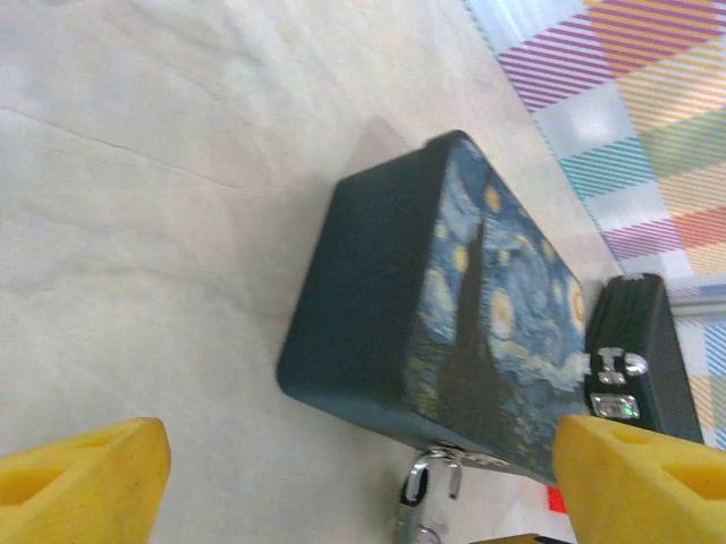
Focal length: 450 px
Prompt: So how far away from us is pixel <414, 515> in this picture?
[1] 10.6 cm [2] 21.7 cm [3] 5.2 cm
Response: [2] 21.7 cm

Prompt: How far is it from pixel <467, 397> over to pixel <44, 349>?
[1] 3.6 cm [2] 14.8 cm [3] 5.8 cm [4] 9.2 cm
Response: [2] 14.8 cm

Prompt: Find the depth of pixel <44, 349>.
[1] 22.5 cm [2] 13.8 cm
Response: [2] 13.8 cm

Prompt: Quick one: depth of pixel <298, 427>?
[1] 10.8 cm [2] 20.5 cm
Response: [2] 20.5 cm

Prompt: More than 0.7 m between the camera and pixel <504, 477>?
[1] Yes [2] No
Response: [2] No

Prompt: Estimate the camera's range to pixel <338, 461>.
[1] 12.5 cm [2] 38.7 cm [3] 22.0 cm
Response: [3] 22.0 cm

